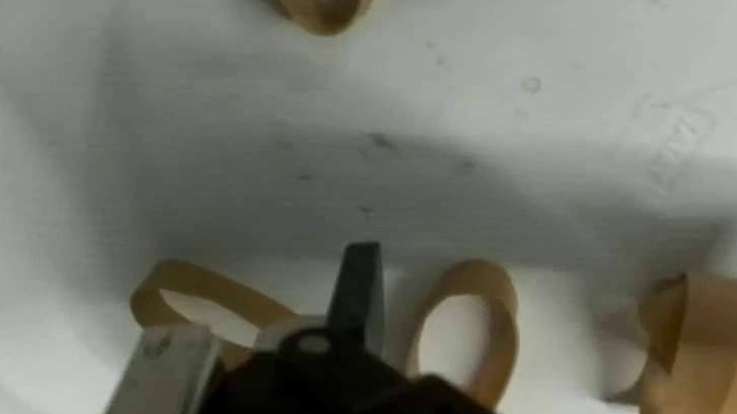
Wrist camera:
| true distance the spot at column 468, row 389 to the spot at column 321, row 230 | 6.1cm |
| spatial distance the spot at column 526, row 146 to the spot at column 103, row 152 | 10.5cm |
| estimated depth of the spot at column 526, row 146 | 16.6cm |
